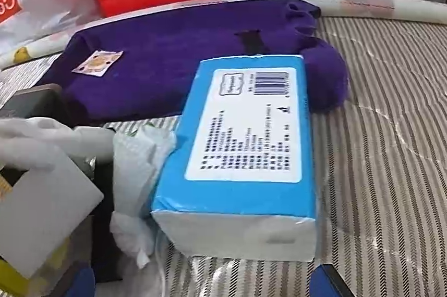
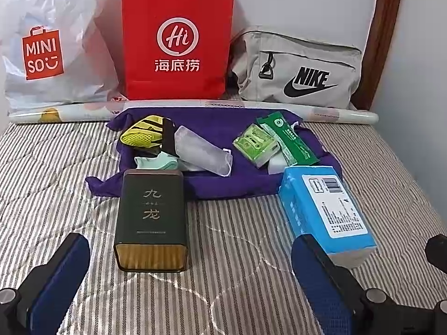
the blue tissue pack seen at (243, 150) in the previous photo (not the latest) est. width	8.7 centimetres.
